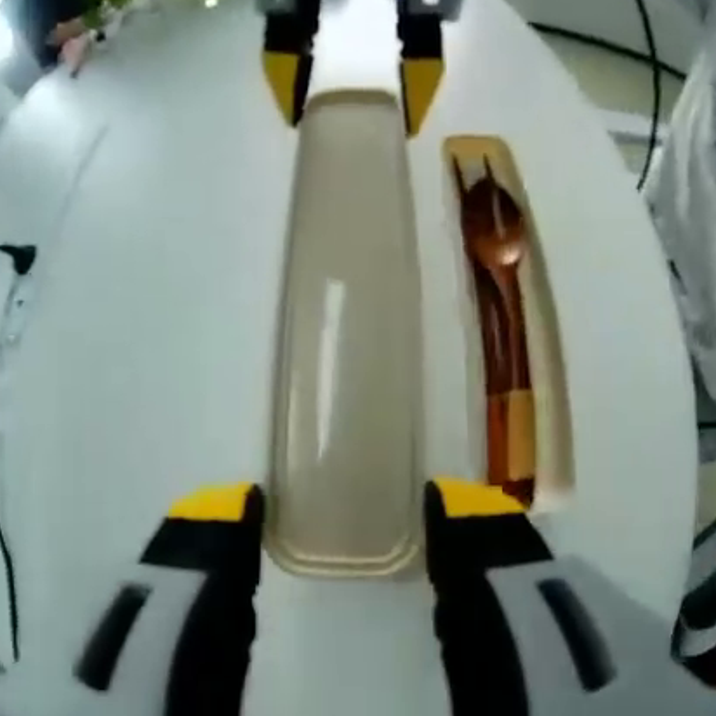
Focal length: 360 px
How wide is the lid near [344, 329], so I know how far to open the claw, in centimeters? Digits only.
5.3
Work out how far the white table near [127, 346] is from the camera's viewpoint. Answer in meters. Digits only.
0.229
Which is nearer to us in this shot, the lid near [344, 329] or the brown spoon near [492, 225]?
lid
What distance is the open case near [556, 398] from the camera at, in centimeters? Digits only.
16.9
